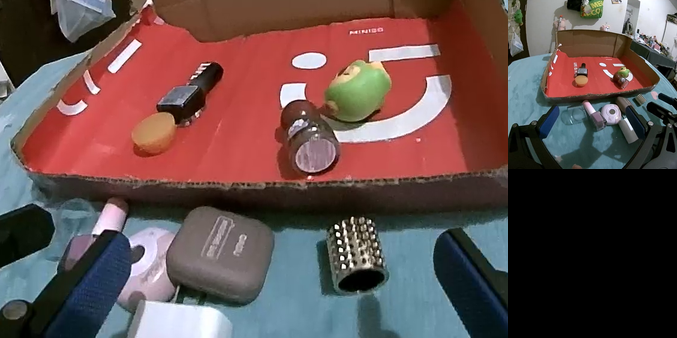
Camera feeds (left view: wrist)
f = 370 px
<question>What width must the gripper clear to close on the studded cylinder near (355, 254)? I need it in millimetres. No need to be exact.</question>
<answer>Roughly 24 mm.</answer>
